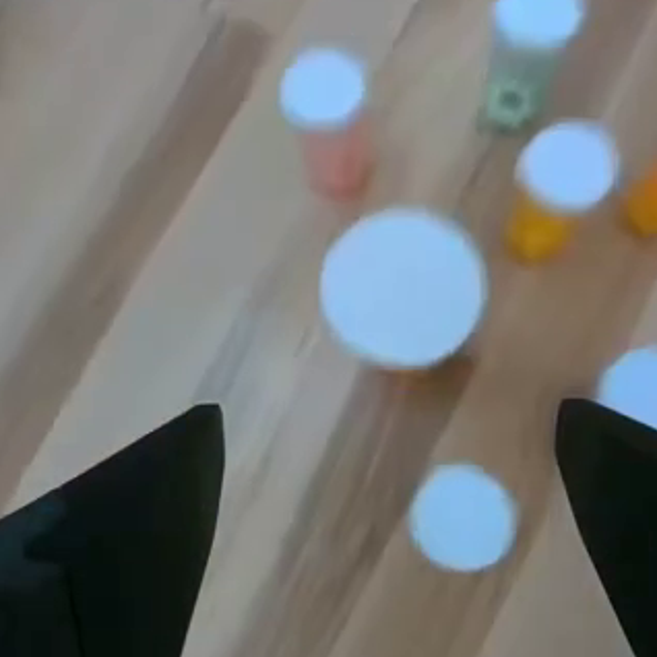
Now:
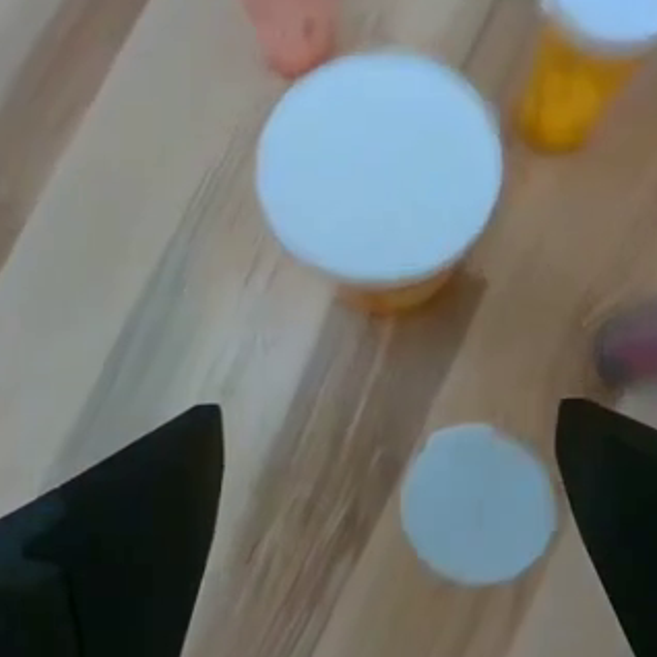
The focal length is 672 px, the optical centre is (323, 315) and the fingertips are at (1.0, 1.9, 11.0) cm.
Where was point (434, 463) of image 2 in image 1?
[437, 491]
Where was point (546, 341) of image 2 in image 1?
[521, 405]
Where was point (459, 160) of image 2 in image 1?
[453, 290]
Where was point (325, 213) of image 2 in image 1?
[367, 320]
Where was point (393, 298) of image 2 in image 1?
[406, 372]
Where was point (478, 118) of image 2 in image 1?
[468, 260]
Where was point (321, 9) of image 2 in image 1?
[358, 150]
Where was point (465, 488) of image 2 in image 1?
[458, 508]
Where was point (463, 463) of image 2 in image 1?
[457, 494]
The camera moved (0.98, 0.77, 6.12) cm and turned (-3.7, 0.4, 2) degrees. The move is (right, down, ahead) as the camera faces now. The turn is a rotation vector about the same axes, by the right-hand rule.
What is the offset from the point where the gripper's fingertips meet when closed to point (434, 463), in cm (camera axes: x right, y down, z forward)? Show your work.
In image 1: (437, 491)
Lens distortion: small, but there's too little parallax to triangulate reliably
Depth by eye: about 11.9 cm
Right of the camera = (x - centre x) * depth / focal length = (434 - 323) * 11.9 / 672 = 2.0 cm
Down from the camera = (y - centre y) * depth / focal length = (463 - 315) * 11.9 / 672 = 2.6 cm
From the fingertips = (right, down, depth) - fingertips = (2.0, 2.6, 11.9) - (1.0, 1.9, 11.0) = (1.0, 0.7, 0.9) cm
Between the fingers? maybe
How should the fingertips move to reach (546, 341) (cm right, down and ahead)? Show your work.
In image 1: (521, 405)
Lens distortion: small
With the camera's turn undone = (521, 405) rotated by (3.7, -0.4, -2) degrees = (517, 354)
Parallax in x = 517 - 546 = -29 px
Pixels from centre = 517 - 323 = 194 px
Depth = (focal length * move right - pixels from centre * move ahead) / parallax = (672 * 0.98 - 194 * 6.12) / (-29) = (658.56 - 1187.28) / (-29) = -528.72 / (-29) = 18.2 cm
Right of the camera = (x - centre x) * depth / focal length = (546 - 323) * 18.2 / 672 = 6.0 cm
Down from the camera = (y - centre y) * depth / focal length = (341 - 315) * 18.2 / 672 = 0.7 cm
From the fingertips = (right, down, depth) - fingertips = (6.0, 0.7, 18.2) - (1.0, 1.9, 11.0) = (5.0, -1.2, 7.2) cm
Between the fingers? no
